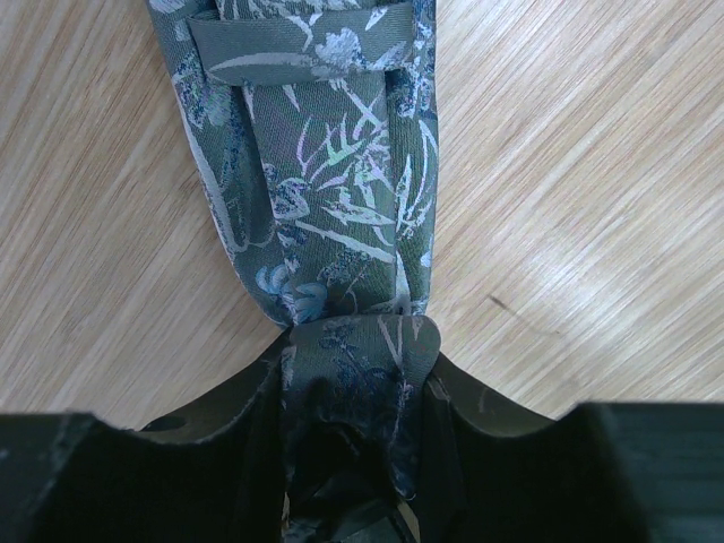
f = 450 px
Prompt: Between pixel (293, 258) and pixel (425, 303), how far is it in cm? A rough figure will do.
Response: 4 cm.

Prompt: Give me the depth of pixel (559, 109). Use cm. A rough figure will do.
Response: 13 cm.

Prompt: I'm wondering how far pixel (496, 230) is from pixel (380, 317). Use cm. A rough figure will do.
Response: 6 cm.

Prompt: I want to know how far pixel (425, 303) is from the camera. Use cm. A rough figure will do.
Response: 13 cm.

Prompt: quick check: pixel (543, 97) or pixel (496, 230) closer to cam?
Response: Pixel (543, 97).

